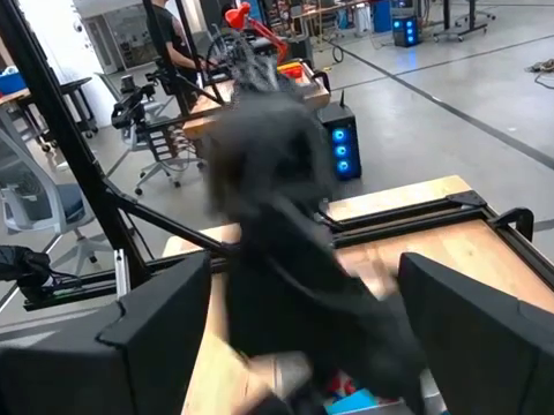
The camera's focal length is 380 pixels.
Compare the point at (186, 363) with the point at (439, 141): which one is closer to the camera?
Answer:
The point at (186, 363)
i need the depth for the point at (383, 150)
Answer:
10.0 feet
Find which of the point at (500, 203) and the point at (536, 279) lies farther from the camera.
Answer:
The point at (500, 203)
Judging from the image, how far is the point at (536, 279) from the point at (521, 195)?
Answer:
6.0 feet
Roughly how far is the point at (383, 150) from the point at (439, 141) in the actual scene?
Answer:
1.4 feet
For this image, determine the depth of the point at (201, 93).
Answer:
6.7 feet
Tell me how far into the scene the point at (521, 195) sits, measured from the camera.
Answer:
7.0 feet
